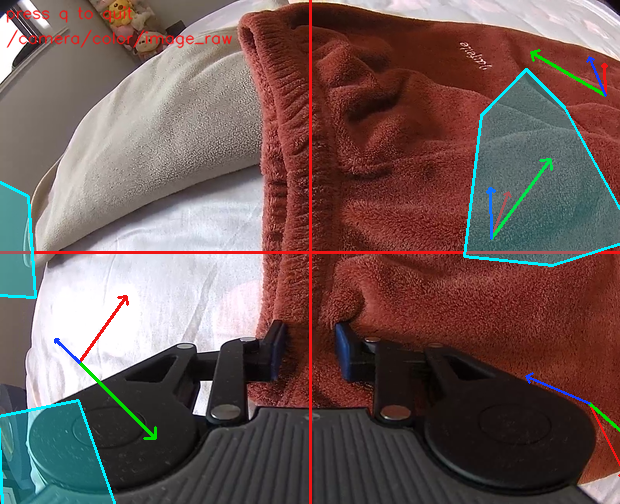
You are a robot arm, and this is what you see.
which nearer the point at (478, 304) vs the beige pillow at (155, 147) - the point at (478, 304)
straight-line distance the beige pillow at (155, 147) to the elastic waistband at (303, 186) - 0.181 metres
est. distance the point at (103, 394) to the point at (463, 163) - 0.200 metres
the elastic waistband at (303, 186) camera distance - 0.163 metres
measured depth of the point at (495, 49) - 0.184 metres
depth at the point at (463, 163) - 0.152 metres
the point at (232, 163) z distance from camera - 0.229 metres
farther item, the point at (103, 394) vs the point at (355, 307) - the point at (355, 307)
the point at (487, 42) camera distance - 0.188 metres
